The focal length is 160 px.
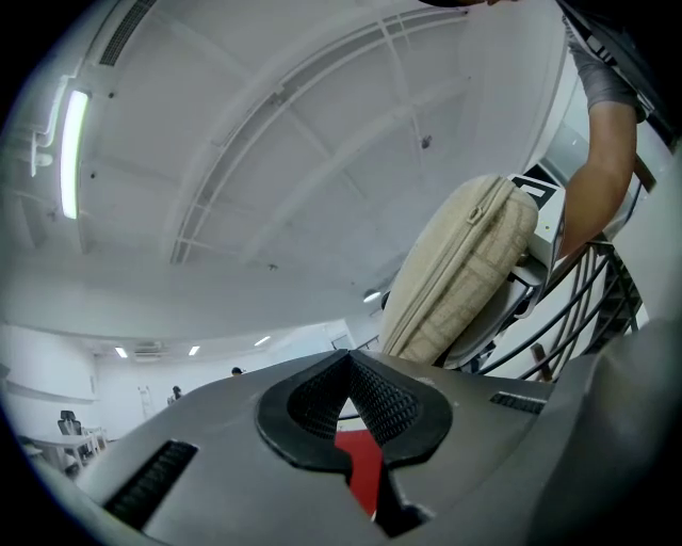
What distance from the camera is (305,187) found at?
2.67 metres

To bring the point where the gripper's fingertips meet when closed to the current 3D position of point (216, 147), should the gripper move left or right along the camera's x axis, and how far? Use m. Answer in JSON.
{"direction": "left", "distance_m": 1.478}

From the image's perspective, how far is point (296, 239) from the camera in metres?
3.85

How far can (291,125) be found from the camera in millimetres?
1695

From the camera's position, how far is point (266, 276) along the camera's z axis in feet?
13.57

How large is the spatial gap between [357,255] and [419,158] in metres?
3.50

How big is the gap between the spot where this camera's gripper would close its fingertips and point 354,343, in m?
7.20

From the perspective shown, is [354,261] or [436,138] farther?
[354,261]

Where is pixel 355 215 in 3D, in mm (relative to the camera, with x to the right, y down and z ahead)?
(240, -1409, 4045)

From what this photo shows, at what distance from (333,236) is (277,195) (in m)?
1.97

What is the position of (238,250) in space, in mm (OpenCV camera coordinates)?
(-2382, -453, 3181)

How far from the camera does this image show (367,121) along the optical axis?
2.04m

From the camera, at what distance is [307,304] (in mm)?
5041

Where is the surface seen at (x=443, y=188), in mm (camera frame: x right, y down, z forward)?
(3082, -2602, 4340)

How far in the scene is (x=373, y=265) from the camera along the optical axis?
22.191 ft

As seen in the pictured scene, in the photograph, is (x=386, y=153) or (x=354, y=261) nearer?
(x=386, y=153)

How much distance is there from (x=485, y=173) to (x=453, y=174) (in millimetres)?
938

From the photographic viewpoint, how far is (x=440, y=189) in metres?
4.33

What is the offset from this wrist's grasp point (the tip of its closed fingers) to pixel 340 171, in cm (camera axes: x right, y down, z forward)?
(-10.9, -184.1, 253.3)

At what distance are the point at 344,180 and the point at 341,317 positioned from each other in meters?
5.04

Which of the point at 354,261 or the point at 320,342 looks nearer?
the point at 354,261

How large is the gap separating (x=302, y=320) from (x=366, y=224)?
3393 millimetres

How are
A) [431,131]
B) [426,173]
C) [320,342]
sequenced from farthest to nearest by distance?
[320,342], [426,173], [431,131]

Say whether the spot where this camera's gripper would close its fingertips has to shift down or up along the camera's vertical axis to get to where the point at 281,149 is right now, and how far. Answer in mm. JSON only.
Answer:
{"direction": "up", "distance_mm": 1821}

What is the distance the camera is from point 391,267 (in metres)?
7.43

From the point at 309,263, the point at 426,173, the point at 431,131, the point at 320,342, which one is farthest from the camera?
the point at 320,342

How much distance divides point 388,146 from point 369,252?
3.61 meters
